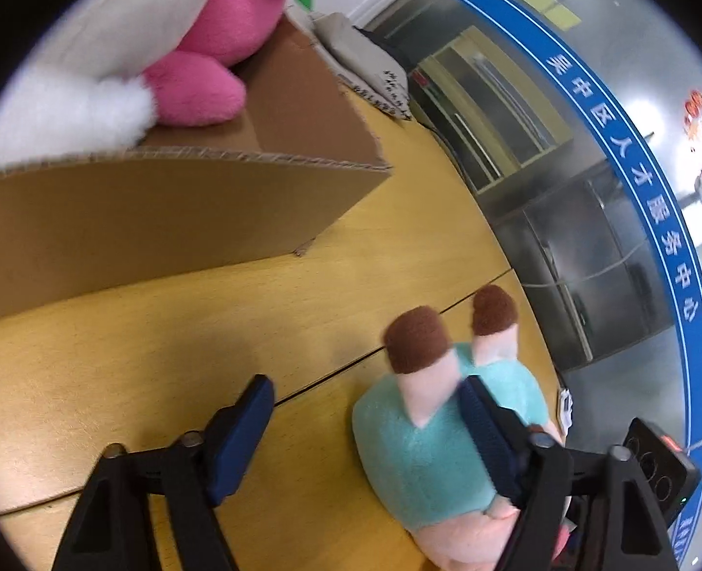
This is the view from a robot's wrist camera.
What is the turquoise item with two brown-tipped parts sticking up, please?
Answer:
A plush toy.
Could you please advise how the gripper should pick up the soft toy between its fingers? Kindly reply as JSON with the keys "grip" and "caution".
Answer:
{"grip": "close gently around the main body", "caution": "avoid pulling on the parts that stick up"}
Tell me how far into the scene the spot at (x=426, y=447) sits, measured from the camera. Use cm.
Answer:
11.6 cm or so.
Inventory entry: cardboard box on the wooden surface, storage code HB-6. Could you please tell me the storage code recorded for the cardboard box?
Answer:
HB-6
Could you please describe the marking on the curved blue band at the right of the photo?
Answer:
It carries a row of white Chinese characters.
